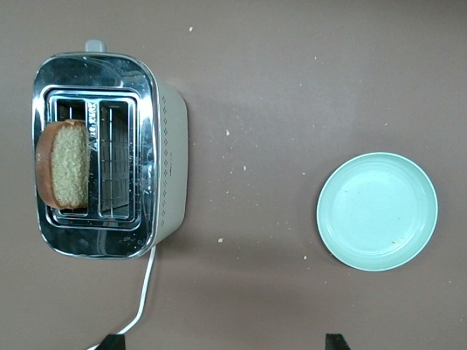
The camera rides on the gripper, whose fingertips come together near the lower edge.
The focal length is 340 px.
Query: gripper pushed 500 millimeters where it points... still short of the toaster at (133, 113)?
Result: nope
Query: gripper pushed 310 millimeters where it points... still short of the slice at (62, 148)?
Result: nope
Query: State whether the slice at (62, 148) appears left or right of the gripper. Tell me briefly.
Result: Should be left.
